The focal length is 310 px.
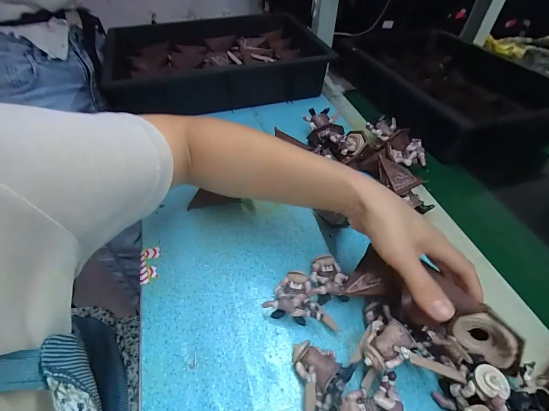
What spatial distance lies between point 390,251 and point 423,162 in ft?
0.883

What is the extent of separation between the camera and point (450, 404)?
287mm

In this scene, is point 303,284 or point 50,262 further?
point 303,284

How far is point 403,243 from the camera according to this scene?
0.877 feet

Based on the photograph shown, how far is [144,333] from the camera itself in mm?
333

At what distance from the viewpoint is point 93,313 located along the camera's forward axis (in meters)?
0.482

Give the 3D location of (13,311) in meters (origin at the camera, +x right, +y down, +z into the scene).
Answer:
(-0.151, 0.061, 0.174)

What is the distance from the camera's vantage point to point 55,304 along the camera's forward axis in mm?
204

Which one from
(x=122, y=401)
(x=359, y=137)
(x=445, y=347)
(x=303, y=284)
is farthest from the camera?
(x=359, y=137)

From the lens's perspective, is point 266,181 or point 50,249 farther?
point 266,181

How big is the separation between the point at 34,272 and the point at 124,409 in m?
0.321

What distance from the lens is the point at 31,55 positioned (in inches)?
20.28

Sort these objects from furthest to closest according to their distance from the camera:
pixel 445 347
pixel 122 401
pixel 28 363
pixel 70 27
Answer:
pixel 70 27 → pixel 122 401 → pixel 445 347 → pixel 28 363

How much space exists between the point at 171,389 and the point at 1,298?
0.621 ft

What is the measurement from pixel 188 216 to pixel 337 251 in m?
0.219

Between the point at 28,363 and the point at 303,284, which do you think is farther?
the point at 303,284

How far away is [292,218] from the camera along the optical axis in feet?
1.465

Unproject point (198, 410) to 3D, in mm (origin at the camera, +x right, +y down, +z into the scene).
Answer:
(-72, 193, 287)

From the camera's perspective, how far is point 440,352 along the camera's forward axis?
0.296m

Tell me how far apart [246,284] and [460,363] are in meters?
0.230

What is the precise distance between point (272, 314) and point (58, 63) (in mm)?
586

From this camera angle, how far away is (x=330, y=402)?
28.0cm

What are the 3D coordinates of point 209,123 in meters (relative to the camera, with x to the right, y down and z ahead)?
(-0.070, -0.088, 0.327)
